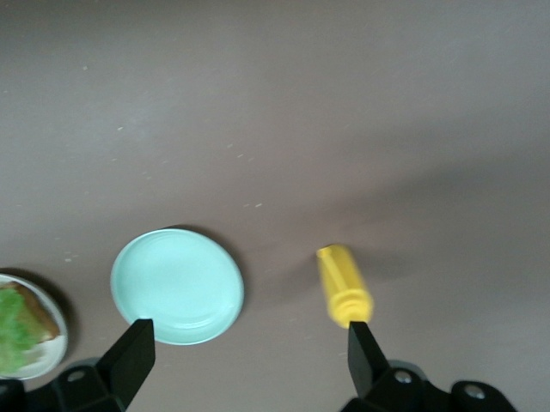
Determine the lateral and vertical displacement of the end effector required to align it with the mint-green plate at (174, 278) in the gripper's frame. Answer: 0.148 m left / 0.094 m down
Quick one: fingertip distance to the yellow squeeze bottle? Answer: 0.226 m
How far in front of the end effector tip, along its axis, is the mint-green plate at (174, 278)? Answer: 0.354 m
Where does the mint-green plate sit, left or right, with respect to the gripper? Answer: left
